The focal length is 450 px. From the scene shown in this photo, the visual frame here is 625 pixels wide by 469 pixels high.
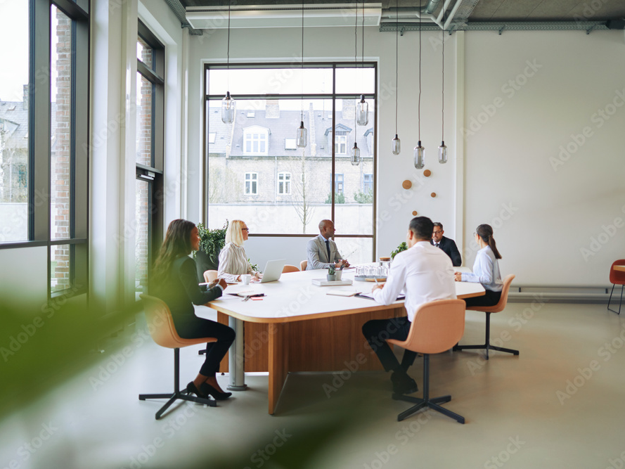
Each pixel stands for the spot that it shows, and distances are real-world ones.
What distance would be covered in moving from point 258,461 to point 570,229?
692 centimetres

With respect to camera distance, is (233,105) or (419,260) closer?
(419,260)

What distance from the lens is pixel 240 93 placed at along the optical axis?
7.78 m

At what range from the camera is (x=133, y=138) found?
5.58 m

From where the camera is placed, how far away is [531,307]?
7.09 m

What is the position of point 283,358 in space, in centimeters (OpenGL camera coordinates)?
(-24, -102, -370)

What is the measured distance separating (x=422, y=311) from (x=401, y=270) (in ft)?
1.15

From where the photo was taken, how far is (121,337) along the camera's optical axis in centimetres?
510

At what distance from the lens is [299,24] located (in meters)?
7.02

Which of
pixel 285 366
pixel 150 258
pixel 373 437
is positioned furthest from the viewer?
pixel 150 258

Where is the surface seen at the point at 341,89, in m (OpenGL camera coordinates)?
(0.49, 2.48, -7.71)

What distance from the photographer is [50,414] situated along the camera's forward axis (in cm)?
309

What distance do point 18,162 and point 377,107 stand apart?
542 centimetres

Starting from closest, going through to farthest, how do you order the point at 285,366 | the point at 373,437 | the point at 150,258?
the point at 373,437, the point at 285,366, the point at 150,258

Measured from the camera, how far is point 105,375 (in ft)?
12.7

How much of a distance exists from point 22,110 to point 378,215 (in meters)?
5.26

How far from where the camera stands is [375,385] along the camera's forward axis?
3771mm

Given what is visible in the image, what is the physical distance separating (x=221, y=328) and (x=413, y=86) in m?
5.79

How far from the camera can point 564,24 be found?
733 cm

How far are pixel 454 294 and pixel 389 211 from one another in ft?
14.5

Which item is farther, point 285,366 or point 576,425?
point 285,366

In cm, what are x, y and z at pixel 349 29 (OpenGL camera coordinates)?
(62, 343, -753)

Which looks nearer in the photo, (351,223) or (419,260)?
(419,260)
